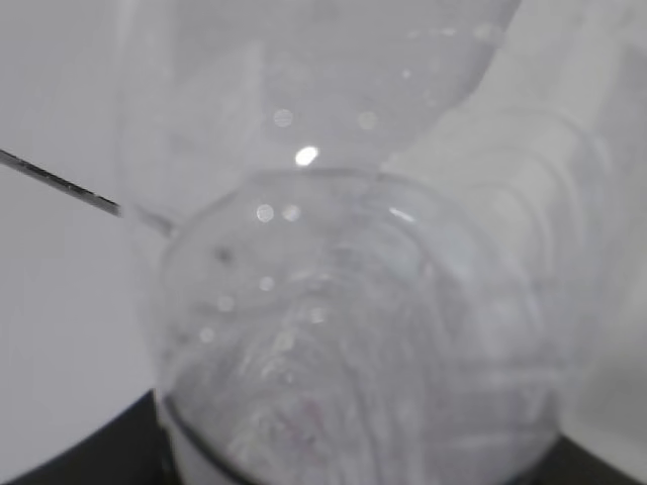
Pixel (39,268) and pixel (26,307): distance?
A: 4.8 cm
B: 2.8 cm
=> B
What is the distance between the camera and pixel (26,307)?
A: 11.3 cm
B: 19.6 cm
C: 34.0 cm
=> C
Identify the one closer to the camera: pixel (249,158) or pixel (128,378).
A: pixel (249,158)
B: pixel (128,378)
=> A
